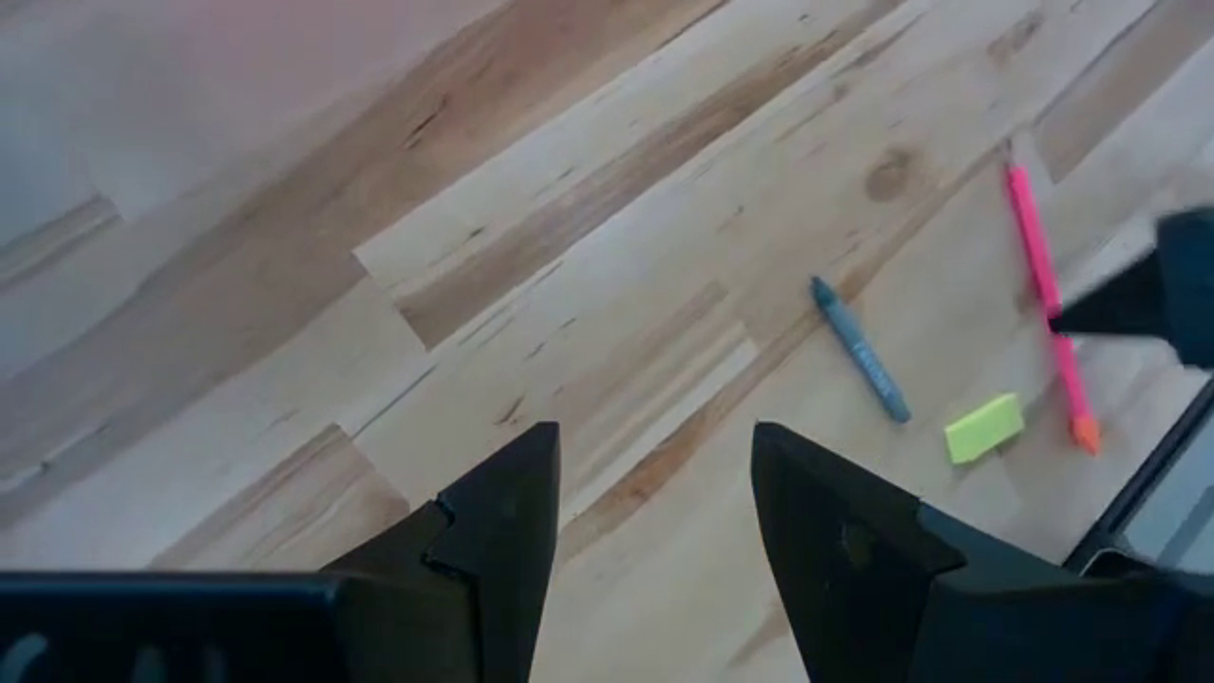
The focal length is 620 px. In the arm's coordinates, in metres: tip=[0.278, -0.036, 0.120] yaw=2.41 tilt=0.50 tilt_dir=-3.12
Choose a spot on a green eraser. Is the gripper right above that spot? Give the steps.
Green eraser: at (993, 424)
Where the gripper would land: (510, 393)
Error right in the picture ≈ 0.258 m
Error up in the picture ≈ -0.025 m
Picture right, in the arm's axes = (cos(yaw), sin(yaw)) = (cos(2.41), sin(2.41)) = (-0.744, 0.668)
Picture up, in the arm's axes = (-sin(yaw), cos(yaw)) = (-0.668, -0.744)
Move = error right × picture right + error up × picture up = 0.258 × (-0.744, 0.668) + (-0.025) × (-0.668, -0.744) = (-0.175, 0.191) m
New position = tip + move = (0.278, -0.036) + (-0.175, 0.191) = (0.103, 0.155) m
Length of the move = √((-0.175)² + 0.191²) = 0.259 m
Lined up (within 0.02 m)? 0.259 ≥ 0.02, so no
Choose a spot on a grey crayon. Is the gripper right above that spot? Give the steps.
Grey crayon: at (841, 319)
Where the gripper would land: (510, 393)
Error right in the picture ≈ 0.154 m
Error up in the picture ≈ 0.029 m
Picture right, in the arm's axes = (cos(yaw), sin(yaw)) = (cos(2.41), sin(2.41)) = (-0.744, 0.668)
Picture up, in the arm's axes = (-sin(yaw), cos(yaw)) = (-0.668, -0.744)
Move = error right × picture right + error up × picture up = 0.154 × (-0.744, 0.668) + 0.029 × (-0.668, -0.744) = (-0.134, 0.081) m
New position = tip + move = (0.278, -0.036) + (-0.134, 0.081) = (0.144, 0.045) m
Length of the move = √((-0.134)² + 0.081²) = 0.157 m
Lined up (within 0.02 m)? 0.157 ≥ 0.02, so no
